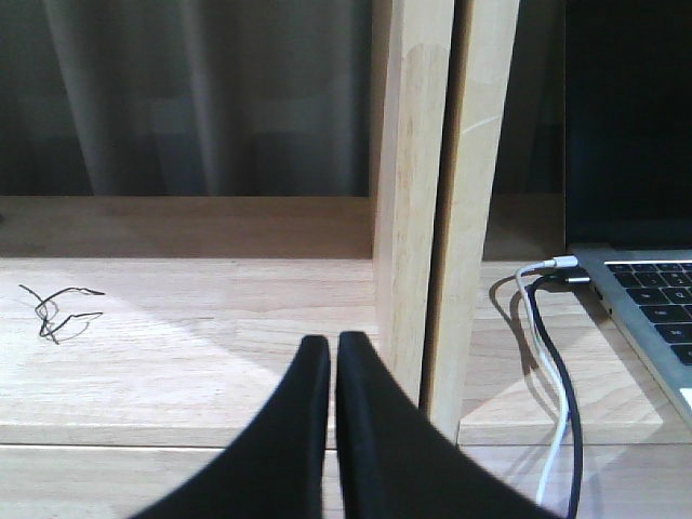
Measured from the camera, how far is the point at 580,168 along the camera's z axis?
43.7 cm

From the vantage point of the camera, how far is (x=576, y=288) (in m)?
0.409

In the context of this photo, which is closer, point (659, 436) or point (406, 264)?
point (406, 264)

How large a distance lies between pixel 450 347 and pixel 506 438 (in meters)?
0.076

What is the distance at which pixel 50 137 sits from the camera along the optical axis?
64.5 centimetres

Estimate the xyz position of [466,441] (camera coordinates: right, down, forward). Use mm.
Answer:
(76, 116, 304)

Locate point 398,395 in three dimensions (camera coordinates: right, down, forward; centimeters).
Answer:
(1.1, 2.6, 8.9)

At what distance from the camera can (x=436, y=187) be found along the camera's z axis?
0.228m

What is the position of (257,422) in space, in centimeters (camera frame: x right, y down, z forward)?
(-1.1, 2.8, 8.2)

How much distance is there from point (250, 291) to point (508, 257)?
21.7cm

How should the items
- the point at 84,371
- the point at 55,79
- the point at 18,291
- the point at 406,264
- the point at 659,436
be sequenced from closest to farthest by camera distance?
the point at 406,264
the point at 659,436
the point at 84,371
the point at 18,291
the point at 55,79

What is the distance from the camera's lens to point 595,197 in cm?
43.8

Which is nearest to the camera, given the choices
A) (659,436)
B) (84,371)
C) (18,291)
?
(659,436)

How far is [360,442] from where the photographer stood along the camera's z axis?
76 millimetres

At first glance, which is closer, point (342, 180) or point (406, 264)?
point (406, 264)

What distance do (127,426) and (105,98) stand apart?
0.416m

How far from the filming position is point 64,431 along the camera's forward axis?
30.1 cm

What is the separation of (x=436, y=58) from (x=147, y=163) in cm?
52.2

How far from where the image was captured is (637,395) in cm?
31.4

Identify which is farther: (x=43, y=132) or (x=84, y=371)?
(x=43, y=132)

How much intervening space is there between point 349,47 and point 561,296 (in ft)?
1.123

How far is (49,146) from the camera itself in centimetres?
65.2

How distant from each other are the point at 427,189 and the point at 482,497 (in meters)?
0.175
